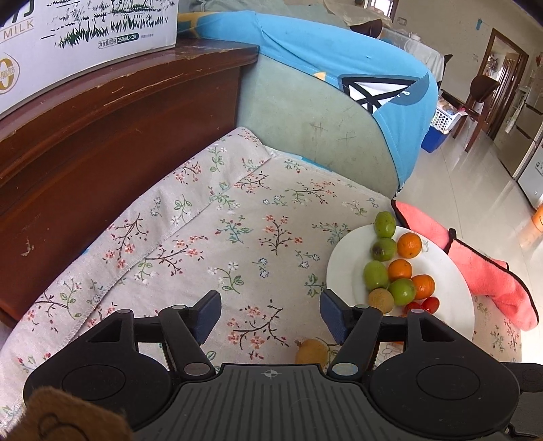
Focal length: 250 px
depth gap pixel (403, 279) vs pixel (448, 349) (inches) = 7.1
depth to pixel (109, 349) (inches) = 2.5
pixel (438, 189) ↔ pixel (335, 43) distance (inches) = 45.8
